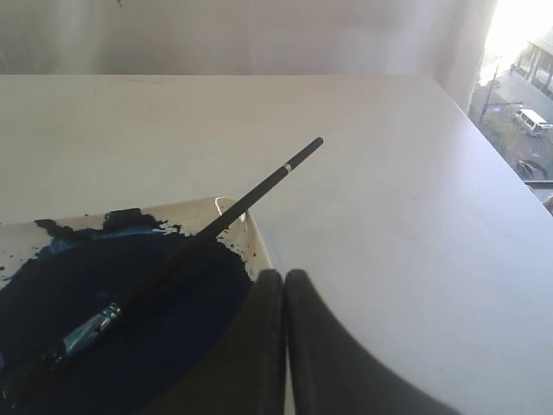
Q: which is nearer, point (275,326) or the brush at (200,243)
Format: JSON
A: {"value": "point (275,326)"}
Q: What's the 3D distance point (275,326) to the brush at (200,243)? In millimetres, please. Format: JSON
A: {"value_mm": 264}
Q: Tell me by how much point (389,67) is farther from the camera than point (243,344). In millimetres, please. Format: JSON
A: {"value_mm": 690}
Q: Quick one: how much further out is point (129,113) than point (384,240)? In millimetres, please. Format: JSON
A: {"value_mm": 207}
